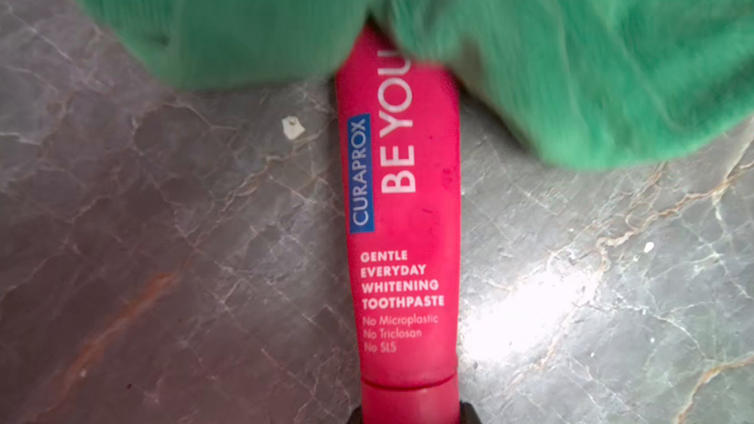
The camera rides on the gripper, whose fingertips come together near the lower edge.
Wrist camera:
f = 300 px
* **the green cloth at (x=614, y=75) offset from fingertips along pointing direction:** 4.4 centimeters.
* **side shift to align with the red Curaprox toothpaste tube at (x=398, y=97):** 0.4 centimeters to the left.
* **the red Curaprox toothpaste tube at (x=398, y=97) ahead of fingertips along the approach axis:** 2.9 centimeters.
* **Cam-frame gripper up/down to face the red Curaprox toothpaste tube at (x=398, y=97):** Up.
* **up/down move to align with the green cloth at (x=614, y=75) (tool frame):** 9.2 centimeters up.
* **L/R of the green cloth at (x=614, y=75) w.r.t. gripper:** Right.
